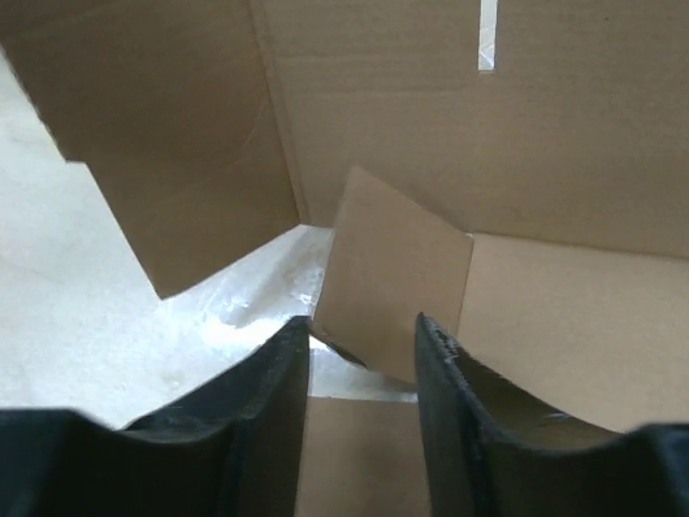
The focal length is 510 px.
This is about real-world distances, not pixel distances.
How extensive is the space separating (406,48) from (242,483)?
12.1 centimetres

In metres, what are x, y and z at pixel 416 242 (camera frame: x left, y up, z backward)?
(-0.024, 0.005, -0.172)

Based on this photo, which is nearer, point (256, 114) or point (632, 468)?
point (632, 468)

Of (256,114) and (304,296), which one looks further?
(304,296)

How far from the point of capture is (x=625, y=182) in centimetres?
15.0

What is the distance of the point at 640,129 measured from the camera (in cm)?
13.7

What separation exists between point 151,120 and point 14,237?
0.468 feet

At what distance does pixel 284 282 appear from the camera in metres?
0.20

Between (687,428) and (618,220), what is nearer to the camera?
(687,428)

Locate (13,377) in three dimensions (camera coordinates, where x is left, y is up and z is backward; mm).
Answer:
(136, -49, -214)

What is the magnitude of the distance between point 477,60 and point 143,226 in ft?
0.35

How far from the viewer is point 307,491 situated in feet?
0.55

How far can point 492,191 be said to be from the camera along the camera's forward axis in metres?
0.17

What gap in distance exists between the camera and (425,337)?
12.7 cm

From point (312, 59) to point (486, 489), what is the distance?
0.13 m

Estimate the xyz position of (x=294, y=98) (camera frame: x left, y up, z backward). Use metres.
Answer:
(0.016, 0.051, -0.164)

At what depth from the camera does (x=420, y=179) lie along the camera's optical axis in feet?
0.57

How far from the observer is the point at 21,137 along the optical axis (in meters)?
0.26

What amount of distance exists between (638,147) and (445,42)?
62 mm

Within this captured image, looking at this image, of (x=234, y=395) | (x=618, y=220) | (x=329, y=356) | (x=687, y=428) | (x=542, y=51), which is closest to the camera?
(x=687, y=428)

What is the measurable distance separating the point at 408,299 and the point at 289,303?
5.0 centimetres

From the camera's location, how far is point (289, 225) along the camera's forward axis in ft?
0.66

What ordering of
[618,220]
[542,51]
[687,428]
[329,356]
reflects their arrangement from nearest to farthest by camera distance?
[687,428] → [542,51] → [618,220] → [329,356]
